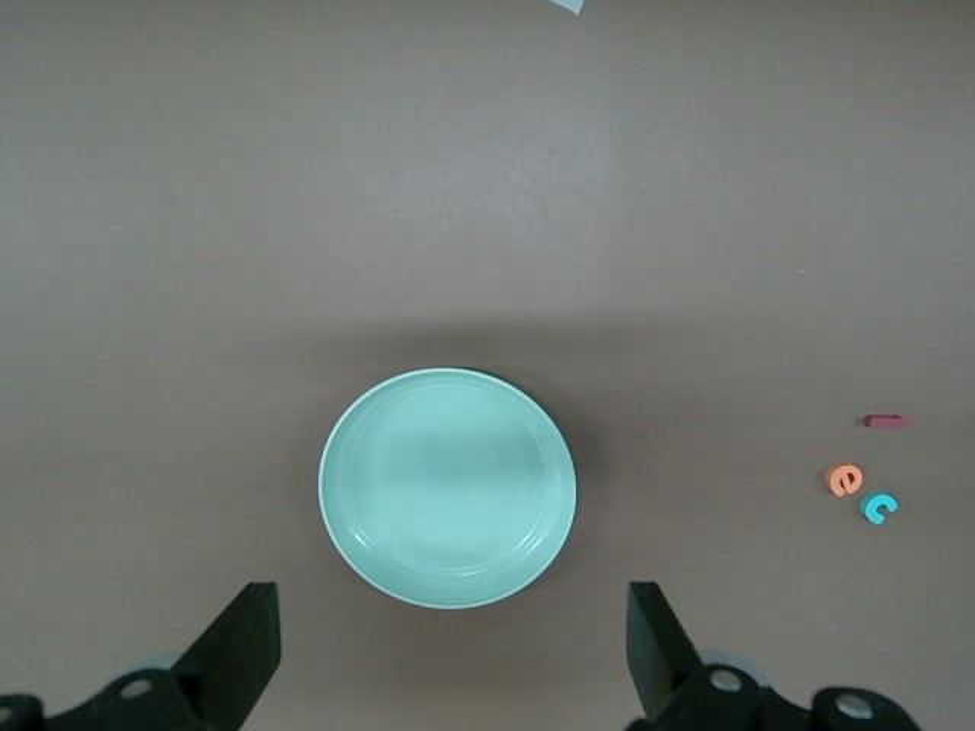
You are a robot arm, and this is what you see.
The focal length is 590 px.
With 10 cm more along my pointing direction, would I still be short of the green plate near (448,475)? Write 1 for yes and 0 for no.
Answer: 1
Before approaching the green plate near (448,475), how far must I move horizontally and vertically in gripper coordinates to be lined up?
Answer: left by 0.025 m; down by 0.046 m
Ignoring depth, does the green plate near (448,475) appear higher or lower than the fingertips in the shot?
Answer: higher
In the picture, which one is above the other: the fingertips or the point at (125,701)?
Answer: the fingertips
